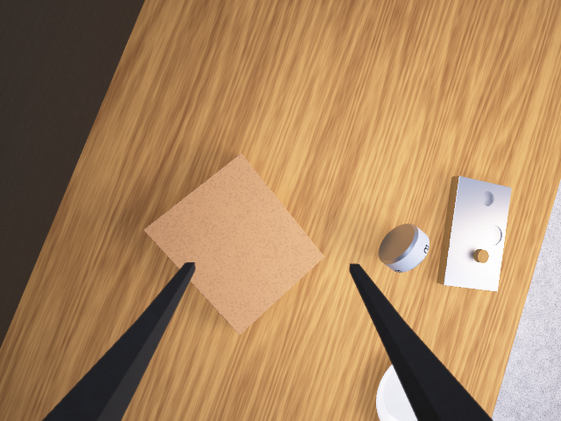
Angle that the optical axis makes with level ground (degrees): 77
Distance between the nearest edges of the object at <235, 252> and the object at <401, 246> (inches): 4.1
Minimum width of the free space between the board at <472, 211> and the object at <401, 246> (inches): 3.5
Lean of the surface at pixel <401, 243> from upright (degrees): 0
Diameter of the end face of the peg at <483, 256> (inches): 1.1
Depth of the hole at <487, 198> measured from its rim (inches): 0.2
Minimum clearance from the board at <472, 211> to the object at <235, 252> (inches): 10.1
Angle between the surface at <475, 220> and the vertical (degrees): 90
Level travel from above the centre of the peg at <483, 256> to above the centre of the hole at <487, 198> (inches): 4.5
